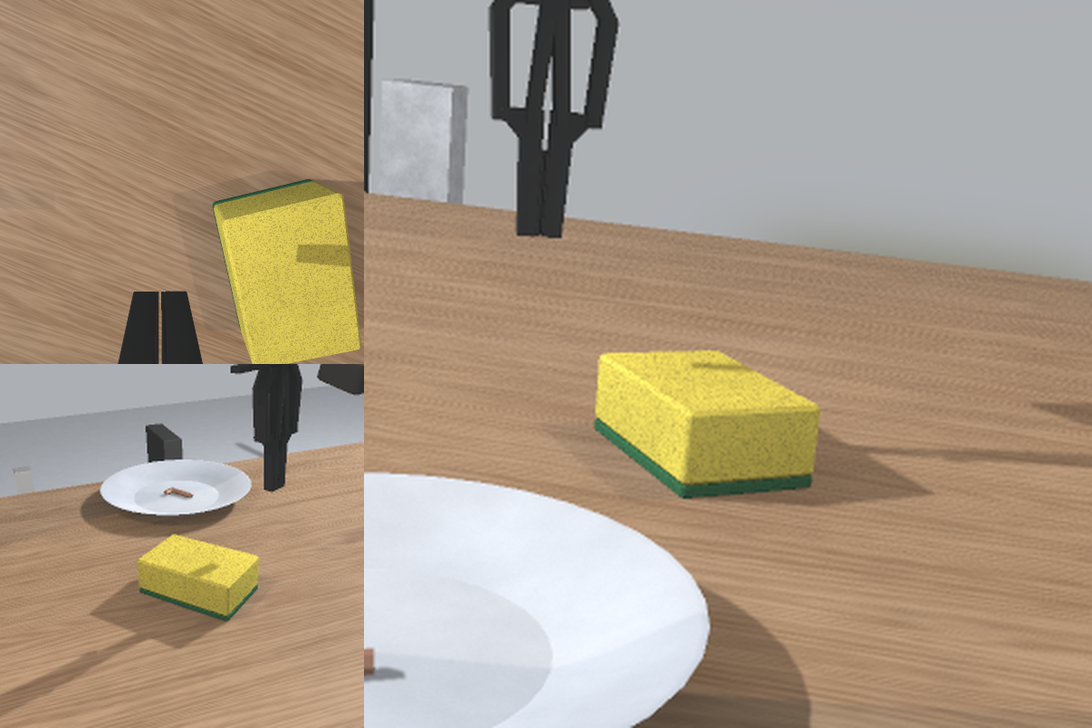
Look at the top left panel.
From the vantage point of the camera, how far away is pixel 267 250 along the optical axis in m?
0.19

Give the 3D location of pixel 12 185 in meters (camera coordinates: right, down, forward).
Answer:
(-0.118, 0.002, 0.211)

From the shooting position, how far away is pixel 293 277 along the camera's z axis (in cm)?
19.3

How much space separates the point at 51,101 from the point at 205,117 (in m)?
0.10

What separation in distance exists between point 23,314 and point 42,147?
0.434ft

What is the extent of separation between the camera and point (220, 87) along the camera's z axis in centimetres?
20.6

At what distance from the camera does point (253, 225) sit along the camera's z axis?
18.4 centimetres

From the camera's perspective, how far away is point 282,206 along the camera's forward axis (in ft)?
0.61

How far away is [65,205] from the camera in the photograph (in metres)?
0.22

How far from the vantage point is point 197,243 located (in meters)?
0.23

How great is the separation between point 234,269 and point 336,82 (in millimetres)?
135

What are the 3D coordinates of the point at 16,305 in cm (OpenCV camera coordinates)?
(-12.7, 9.5, 23.2)

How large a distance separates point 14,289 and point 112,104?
0.515 feet

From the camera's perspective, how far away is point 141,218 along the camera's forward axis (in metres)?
0.22

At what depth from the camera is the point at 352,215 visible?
0.23 m

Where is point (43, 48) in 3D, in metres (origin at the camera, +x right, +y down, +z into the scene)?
(-0.087, -0.084, 0.193)
